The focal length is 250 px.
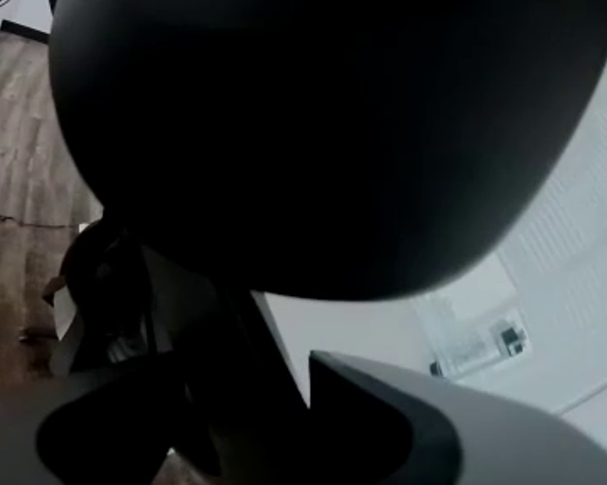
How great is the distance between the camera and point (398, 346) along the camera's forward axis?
2.035 ft

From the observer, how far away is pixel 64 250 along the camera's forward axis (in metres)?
0.778

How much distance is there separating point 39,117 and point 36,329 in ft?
3.972

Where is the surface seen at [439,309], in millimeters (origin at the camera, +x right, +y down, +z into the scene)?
(390, 189, 698)

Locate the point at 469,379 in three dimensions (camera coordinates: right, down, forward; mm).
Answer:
(459, 368, 607)

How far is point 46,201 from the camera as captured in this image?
780 mm

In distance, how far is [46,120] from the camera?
0.901m

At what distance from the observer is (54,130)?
929 millimetres

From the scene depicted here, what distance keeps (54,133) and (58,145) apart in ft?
0.327

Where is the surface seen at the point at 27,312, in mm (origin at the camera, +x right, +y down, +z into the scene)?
(-957, 268, 572)

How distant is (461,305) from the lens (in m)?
0.667

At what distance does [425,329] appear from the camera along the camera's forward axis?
2.333ft

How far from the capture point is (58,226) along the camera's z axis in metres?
0.789

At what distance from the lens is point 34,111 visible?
85.0 cm
